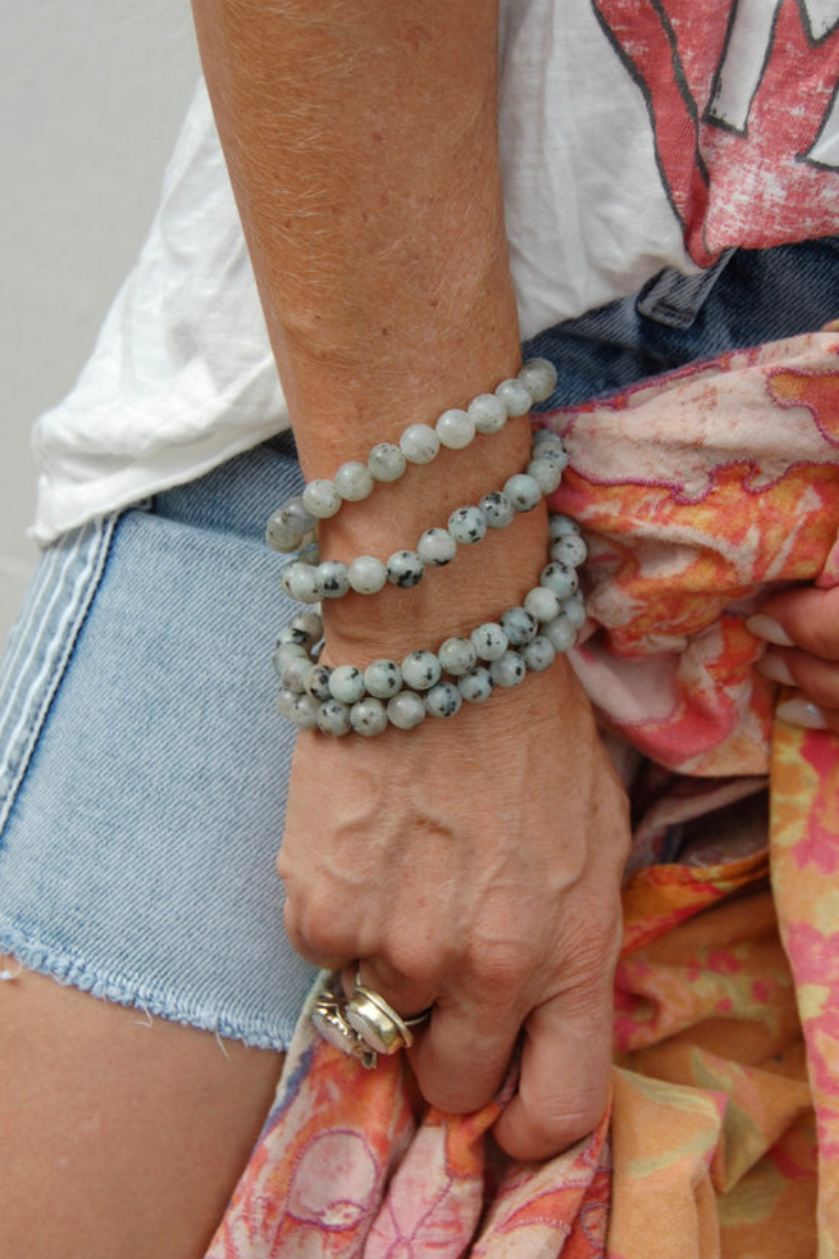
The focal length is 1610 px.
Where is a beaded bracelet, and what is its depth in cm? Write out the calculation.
Pixel: (427, 669)
Opposite edges: (281, 711), (583, 605)
Size in pixels = √((583 - 281)² + (711 - 605)²) = 320 px
Actual size ≈ 7.2 cm
Depth = focal length × actual size / size in pixels = 1610 × 7.2 / 320 = 36.2 cm
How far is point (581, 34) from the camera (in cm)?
34.4
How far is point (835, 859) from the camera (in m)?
0.408
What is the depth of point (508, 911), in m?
0.373
